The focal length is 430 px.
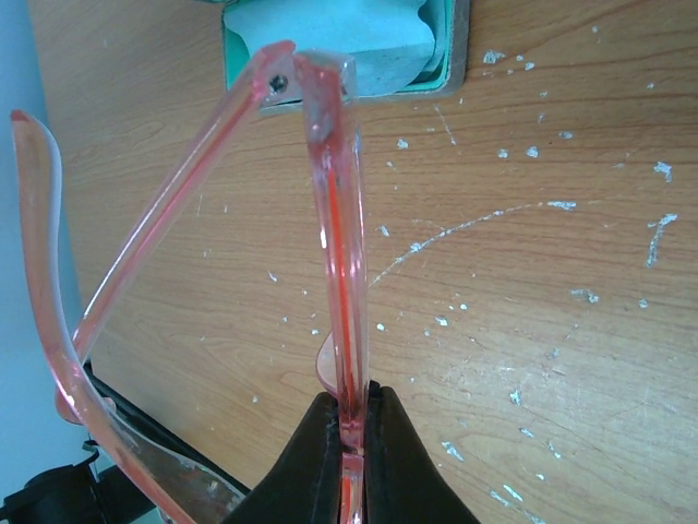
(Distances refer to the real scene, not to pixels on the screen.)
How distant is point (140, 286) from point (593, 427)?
1.448 ft

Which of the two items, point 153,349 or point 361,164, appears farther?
point 153,349

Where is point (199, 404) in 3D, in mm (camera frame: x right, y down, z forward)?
(-148, 143, 421)

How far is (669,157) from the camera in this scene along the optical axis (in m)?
0.14

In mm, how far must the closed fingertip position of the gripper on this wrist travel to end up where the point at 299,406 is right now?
231

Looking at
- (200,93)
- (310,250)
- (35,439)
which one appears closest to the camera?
(310,250)

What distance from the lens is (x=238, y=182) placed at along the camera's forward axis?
1.021ft

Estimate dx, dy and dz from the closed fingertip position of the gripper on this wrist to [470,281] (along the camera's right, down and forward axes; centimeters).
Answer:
(5.7, -2.3, 10.7)

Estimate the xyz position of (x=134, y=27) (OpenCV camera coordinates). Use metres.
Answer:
(-0.188, -0.204, 0.371)

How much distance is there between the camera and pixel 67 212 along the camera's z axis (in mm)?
590

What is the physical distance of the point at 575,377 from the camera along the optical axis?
0.18 m

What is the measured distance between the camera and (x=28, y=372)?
644mm

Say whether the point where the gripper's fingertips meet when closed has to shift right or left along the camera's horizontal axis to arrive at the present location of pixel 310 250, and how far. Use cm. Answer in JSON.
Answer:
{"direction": "left", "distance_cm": 2.6}

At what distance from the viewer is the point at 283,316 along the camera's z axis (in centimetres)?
30.4

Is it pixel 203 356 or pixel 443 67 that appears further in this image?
pixel 203 356

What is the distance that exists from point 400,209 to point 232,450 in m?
0.29

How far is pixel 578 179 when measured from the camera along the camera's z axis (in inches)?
6.48

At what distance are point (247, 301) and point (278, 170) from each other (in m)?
0.11

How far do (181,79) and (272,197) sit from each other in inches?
5.44

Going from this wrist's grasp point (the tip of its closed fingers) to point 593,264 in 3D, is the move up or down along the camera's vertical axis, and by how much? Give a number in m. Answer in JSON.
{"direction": "up", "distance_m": 0.031}

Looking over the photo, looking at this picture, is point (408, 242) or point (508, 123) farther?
point (408, 242)

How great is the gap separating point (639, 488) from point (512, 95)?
167mm

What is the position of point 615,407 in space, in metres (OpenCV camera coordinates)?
(0.108, 0.059, 0.170)

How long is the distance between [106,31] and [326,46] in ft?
1.00

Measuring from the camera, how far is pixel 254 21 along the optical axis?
0.24 meters

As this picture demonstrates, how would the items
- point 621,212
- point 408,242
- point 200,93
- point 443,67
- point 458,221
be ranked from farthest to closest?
1. point 200,93
2. point 408,242
3. point 458,221
4. point 443,67
5. point 621,212

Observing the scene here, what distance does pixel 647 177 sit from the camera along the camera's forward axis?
0.15 m
